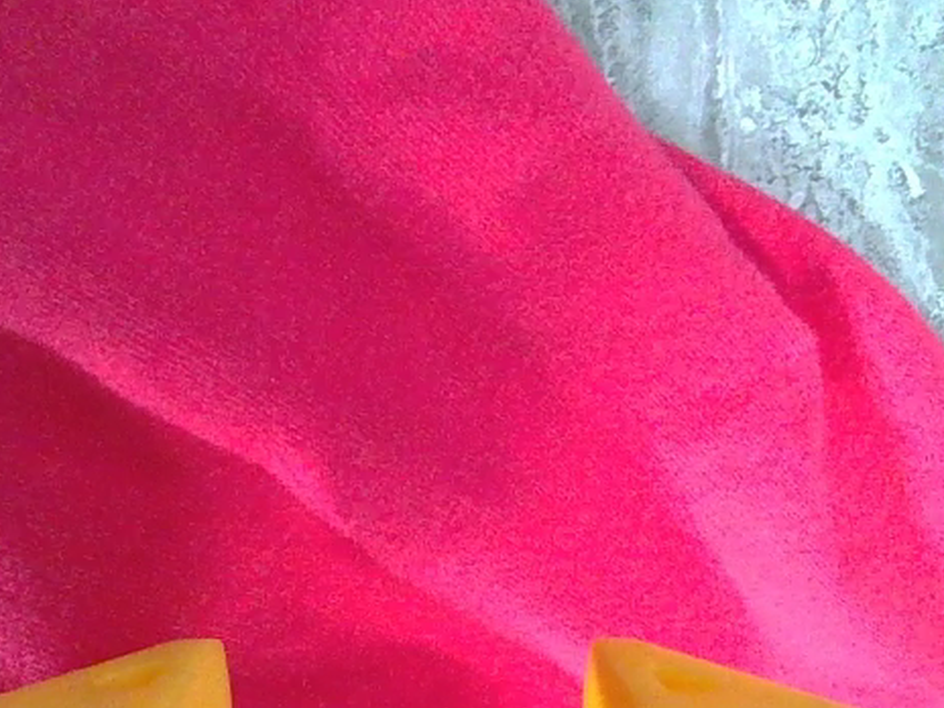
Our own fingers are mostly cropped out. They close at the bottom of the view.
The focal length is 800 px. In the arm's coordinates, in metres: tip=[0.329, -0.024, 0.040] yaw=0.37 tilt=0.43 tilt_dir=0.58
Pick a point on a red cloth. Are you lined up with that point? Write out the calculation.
Red cloth: at (344, 300)
Going straight down, the gripper lands at: (323, 555)
Gap right in the image ≈ 0.004 m
Gap up in the image ≈ 0.039 m
Image right, in the arm's axes = (cos(yaw), sin(yaw)) = (cos(0.37), sin(0.37)) = (0.932, 0.362)
Image up, in the arm's axes = (-sin(yaw), cos(yaw)) = (-0.362, 0.932)
Move = gap right × image right + gap up × image up = 0.004 × (0.932, 0.362) + 0.039 × (-0.362, 0.932) = (-0.010, 0.038) m
Goal = tip + move = (0.329, -0.024) + (-0.010, 0.038) = (0.319, 0.014) m
Length of the move = √((-0.010)² + 0.038²) = 0.039 m
Lined up (within 0.02 m)? 0.039 ≥ 0.02, so no
